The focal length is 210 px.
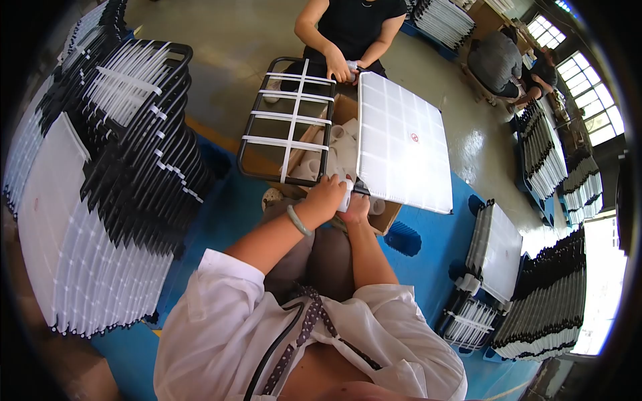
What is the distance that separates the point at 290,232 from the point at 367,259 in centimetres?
19.6

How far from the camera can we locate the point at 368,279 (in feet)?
1.393

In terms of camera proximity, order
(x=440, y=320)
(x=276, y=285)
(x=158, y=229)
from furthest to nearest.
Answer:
1. (x=440, y=320)
2. (x=158, y=229)
3. (x=276, y=285)

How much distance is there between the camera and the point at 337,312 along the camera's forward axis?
30.1cm

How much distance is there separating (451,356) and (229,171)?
93.3cm

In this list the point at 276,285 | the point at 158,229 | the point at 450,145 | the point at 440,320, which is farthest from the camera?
the point at 450,145

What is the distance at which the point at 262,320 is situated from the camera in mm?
278

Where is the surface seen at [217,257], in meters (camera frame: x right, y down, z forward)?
(-0.147, 0.079, 0.269)

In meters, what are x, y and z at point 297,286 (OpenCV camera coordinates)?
(-0.046, 0.184, 0.431)

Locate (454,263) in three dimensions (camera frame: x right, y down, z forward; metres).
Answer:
(0.723, 0.313, 0.882)

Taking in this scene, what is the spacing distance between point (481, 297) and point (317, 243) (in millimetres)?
1213

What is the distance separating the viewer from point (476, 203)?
0.981 meters

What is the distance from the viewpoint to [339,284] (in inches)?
17.57

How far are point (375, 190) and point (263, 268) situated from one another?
392 millimetres

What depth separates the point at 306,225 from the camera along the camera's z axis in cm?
39.5

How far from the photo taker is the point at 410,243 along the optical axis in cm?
91.1

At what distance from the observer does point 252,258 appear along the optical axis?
1.101ft

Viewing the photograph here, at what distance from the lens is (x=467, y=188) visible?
999mm

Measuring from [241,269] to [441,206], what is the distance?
2.311ft

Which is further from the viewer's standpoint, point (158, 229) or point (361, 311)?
point (158, 229)

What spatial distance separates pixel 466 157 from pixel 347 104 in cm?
112.8

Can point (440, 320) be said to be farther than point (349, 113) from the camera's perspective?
Yes

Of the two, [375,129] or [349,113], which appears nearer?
[375,129]
